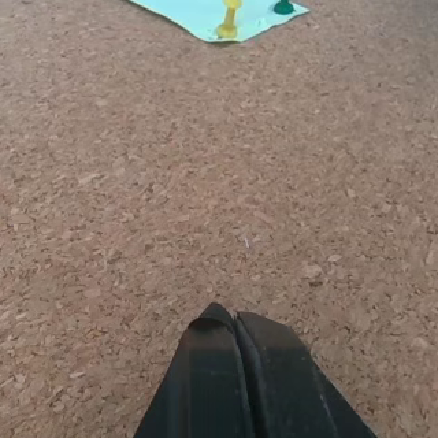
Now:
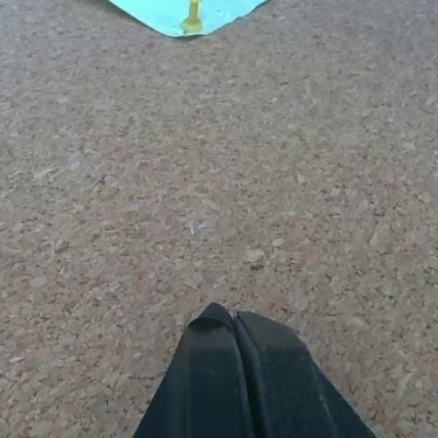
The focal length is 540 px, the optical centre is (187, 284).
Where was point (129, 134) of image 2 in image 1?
[173, 141]
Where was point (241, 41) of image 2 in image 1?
[278, 50]
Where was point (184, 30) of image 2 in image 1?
[218, 36]
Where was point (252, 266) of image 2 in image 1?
[311, 282]
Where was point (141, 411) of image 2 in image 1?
hidden
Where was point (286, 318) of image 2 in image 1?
[350, 337]
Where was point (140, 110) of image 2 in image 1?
[182, 116]
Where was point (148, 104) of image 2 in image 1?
[190, 111]
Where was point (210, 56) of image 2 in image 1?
[247, 64]
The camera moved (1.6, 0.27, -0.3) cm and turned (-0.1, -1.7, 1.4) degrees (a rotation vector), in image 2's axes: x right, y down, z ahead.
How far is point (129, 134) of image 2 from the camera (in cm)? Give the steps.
Match in image 1: (173, 141)
Lens distortion: small
Corrected for the turn = (173, 141) rotated by (0.1, 1.7, -1.4) degrees = (186, 140)
Parallax in x = 186 - 129 = 57 px
Pixels from centre = 186 - 187 = -1 px
Depth = (focal length · move right - pixels from centre · move ahead) / parallax = (540 · 1.6 - (-1) · (-0.3)) / 57 = (864 - 0.3) / 57 = 863.7 / 57 = 15.2 cm
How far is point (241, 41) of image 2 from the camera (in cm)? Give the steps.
Match in image 1: (278, 50)
Lens distortion: small
Corrected for the turn = (278, 50) rotated by (0.1, 1.7, -1.4) degrees = (289, 45)
Parallax in x = 289 - 241 = 48 px
Pixels from centre = 289 - 187 = 102 px
Depth = (focal length · move right - pixels from centre · move ahead) / parallax = (540 · 1.6 - 102 · (-0.3)) / 48 = (864 - (-30.6)) / 48 = 894.6 / 48 = 18.6 cm
